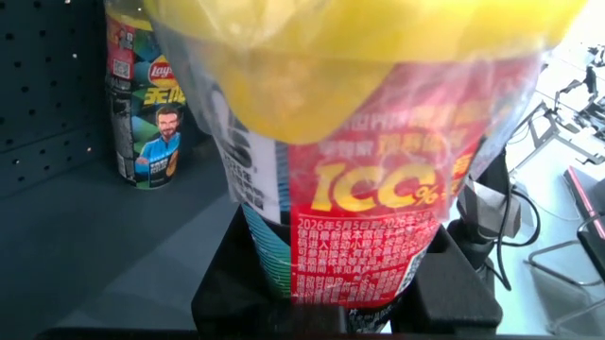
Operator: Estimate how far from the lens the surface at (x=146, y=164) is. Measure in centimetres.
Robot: 36 centimetres.
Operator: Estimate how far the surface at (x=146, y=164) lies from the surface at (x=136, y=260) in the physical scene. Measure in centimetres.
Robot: 11 centimetres.
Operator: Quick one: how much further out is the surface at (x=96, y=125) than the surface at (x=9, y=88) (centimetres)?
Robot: 9 centimetres.
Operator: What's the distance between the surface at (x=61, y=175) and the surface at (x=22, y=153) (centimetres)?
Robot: 5 centimetres.
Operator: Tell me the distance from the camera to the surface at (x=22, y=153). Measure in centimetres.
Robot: 31 centimetres.
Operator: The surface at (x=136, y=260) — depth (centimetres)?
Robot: 31 centimetres.
